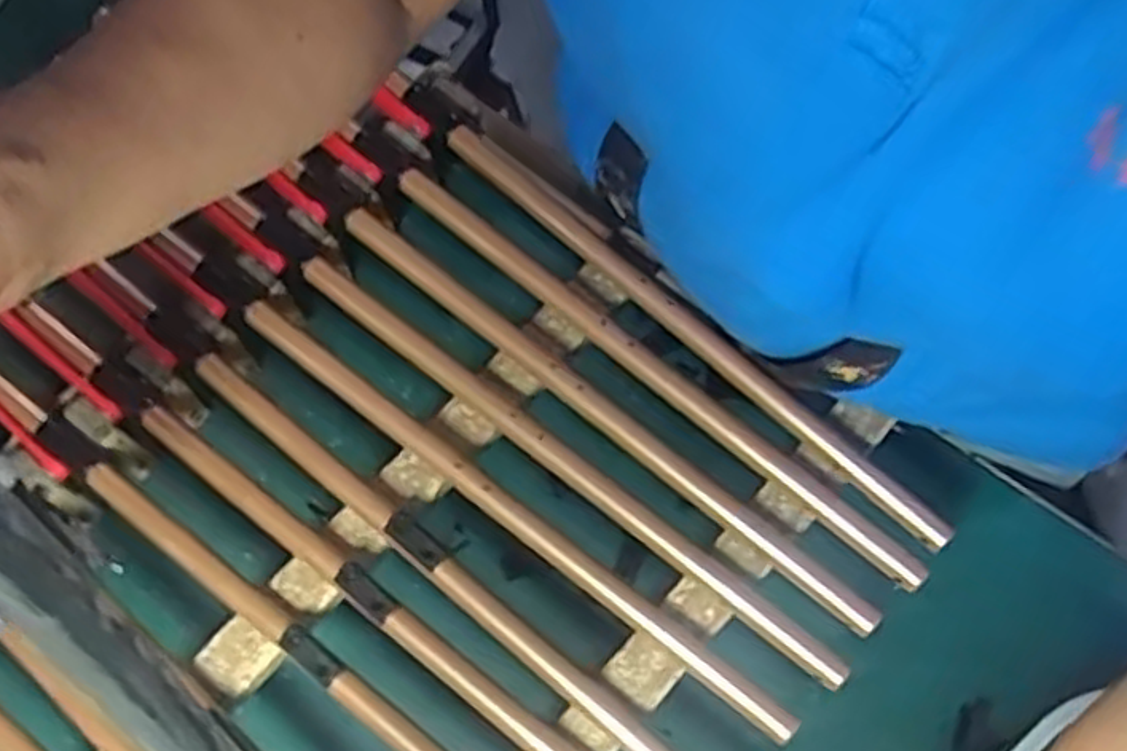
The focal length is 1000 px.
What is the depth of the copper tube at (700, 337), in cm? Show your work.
Opposite edges: (454, 130), (949, 542)
Physical size ≈ 37.2 cm
Size in the image = √((949 − 454)² + (542 − 130)²) = 644 px
Depth = focal length × physical size / size in the image = 1000 × 37.2 / 644 = 57.8 cm
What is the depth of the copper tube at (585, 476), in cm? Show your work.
Opposite edges: (317, 258), (845, 670)
Physical size ≈ 36.7 cm
Size in the image = √((845 − 317)² + (670 − 258)²) = 670 px
Depth = focal length × physical size / size in the image = 1000 × 36.7 / 670 = 54.8 cm
